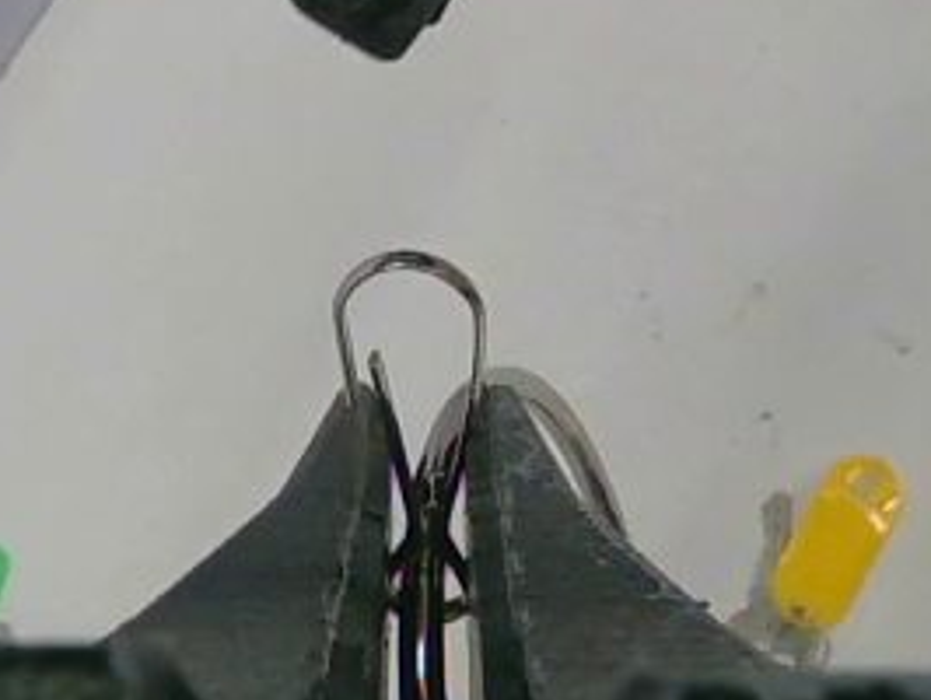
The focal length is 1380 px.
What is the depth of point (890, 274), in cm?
40.0
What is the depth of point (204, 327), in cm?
54.5
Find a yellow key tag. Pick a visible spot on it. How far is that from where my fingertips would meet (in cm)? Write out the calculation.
Where the fingertips would meet: pixel (447, 411), depth ≈ 14.9 cm
Yellow key tag: pixel (820, 572), depth ≈ 35.9 cm
Forward = object depth − fingertip depth = 35.9 − 14.9 = 21.0 cm
Right of the fingertips ≈ 9.8 cm
Down from the fingertips ≈ 6.8 cm
Straight-line distance = √(forward² + right² + down²) = √(21.0² + 9.8² + 6.8²) = 24.2 cm
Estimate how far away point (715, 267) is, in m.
0.433
